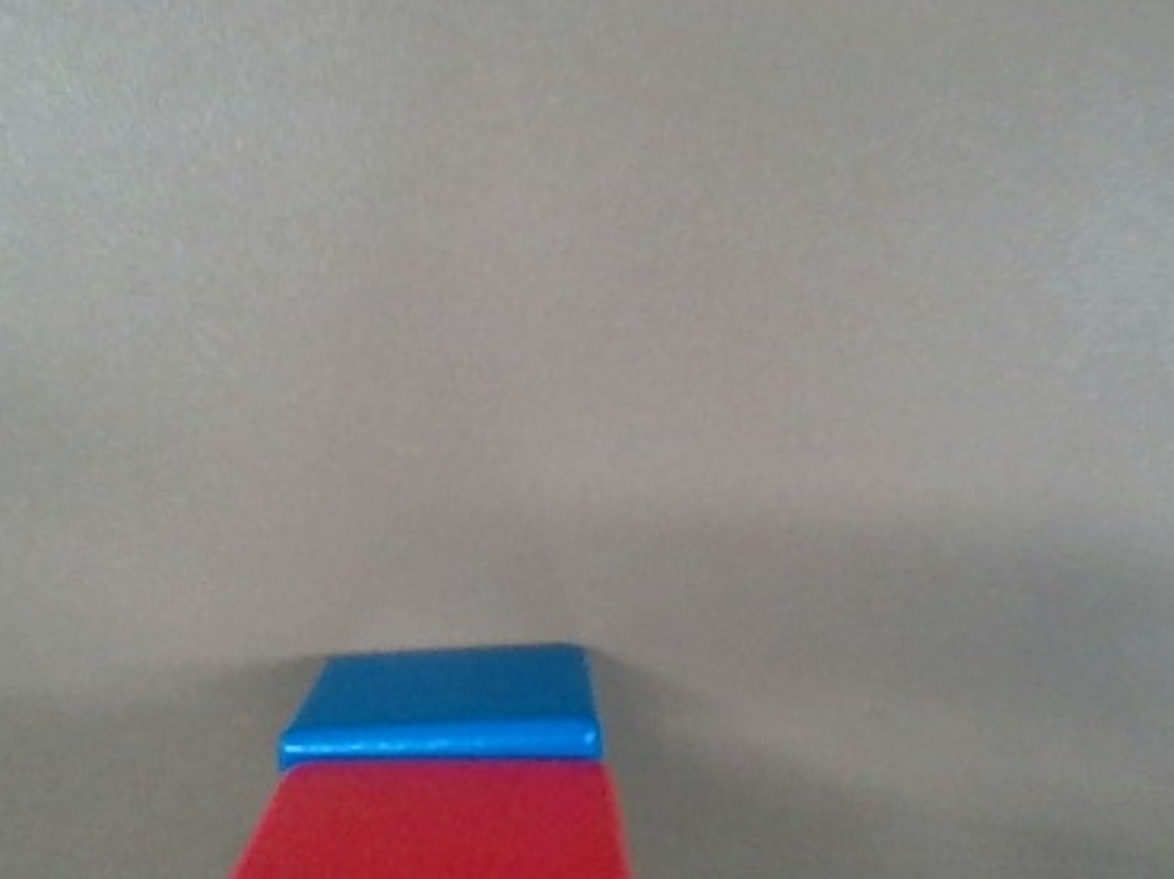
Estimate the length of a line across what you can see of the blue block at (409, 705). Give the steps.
Actual span ≈ 4.7 cm
Opposite edges: (301, 708), (593, 702)
Apparent span = √((593 - 301)² + (708 - 702)²) = 292 px
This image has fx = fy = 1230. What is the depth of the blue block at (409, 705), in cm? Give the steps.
Distance from the camera = focal length × actual span / apparent span = 1230 × 4.7 / 292 = 19.8 cm
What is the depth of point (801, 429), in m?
0.227
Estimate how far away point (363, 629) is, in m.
0.230
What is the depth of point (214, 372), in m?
0.223
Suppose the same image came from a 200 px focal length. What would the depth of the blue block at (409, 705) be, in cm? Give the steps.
Distance from the camera = focal length × actual span / apparent span = 200 × 4.7 / 292 = 3.2 cm
